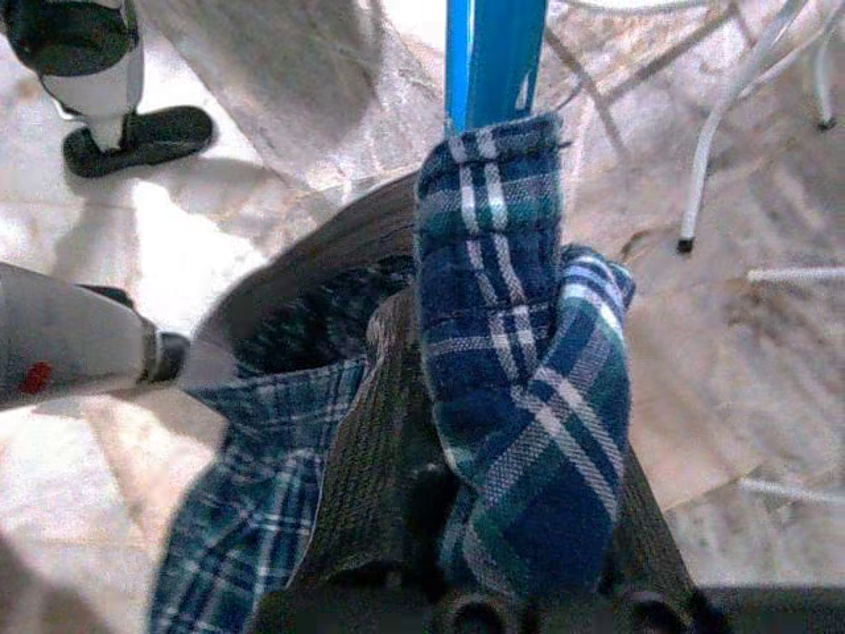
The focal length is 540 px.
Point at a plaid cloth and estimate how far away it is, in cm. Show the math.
Location: (523, 344)
Edge pixels: (423, 362), (624, 350)
Span in the image = sqrt((624 - 423)**2 + (362 - 350)**2) = 201 px
Real span ~ 2.3 cm
Depth = focal length * real span / span in the image = 540 * 2.3 / 201 = 6.2 cm
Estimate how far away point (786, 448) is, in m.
1.037
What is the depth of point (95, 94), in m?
0.457
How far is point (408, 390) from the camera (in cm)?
7.0
